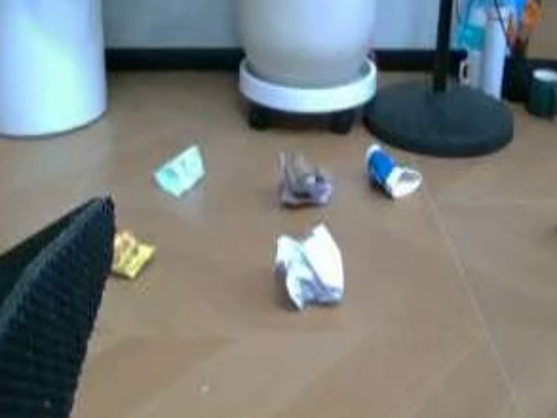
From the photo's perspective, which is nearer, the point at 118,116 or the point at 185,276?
the point at 185,276

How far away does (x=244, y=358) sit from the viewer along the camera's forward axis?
0.963 meters

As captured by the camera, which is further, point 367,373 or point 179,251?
point 179,251

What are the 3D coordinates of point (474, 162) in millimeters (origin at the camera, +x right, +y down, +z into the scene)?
(497, -89, 1524)

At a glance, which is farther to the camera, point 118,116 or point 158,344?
point 118,116

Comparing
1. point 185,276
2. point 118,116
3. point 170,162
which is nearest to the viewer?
point 185,276

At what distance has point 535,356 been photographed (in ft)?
3.139

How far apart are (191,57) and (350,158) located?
2.606 feet

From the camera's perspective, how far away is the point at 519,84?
184.2 cm

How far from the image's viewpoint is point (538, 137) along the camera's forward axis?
1.656m

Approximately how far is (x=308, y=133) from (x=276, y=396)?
0.864 metres

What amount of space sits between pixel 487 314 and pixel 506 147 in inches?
25.92

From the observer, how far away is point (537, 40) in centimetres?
178.8

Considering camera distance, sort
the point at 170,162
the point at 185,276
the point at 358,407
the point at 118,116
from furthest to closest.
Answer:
the point at 118,116, the point at 170,162, the point at 185,276, the point at 358,407

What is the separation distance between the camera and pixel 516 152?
1.564 metres

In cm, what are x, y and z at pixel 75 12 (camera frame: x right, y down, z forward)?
(-52.8, -38.5, 162.3)

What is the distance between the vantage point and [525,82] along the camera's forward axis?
5.963ft

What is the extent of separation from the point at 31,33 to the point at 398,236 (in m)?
1.002

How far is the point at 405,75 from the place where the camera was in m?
2.098

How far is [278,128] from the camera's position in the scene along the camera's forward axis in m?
1.713

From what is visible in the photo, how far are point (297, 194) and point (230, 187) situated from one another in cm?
18.5

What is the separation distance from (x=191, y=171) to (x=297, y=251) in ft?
1.529

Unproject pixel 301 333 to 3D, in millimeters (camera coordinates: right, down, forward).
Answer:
(39, 153, 1011)
